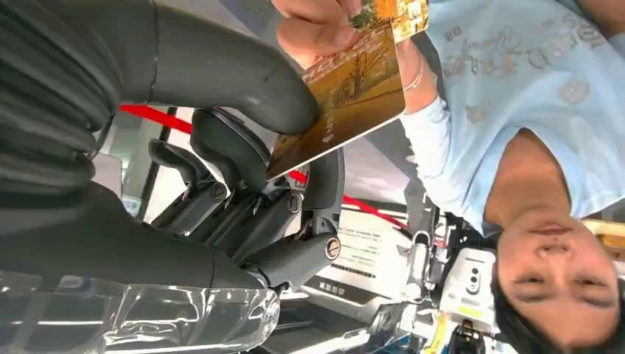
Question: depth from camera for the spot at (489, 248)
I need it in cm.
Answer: 142.6 cm

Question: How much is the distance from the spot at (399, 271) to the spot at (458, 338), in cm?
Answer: 307.6 cm

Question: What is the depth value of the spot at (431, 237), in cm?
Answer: 158.0 cm

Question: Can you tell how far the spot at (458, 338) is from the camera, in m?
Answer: 1.370 m

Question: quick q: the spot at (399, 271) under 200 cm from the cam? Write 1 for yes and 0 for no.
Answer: 0

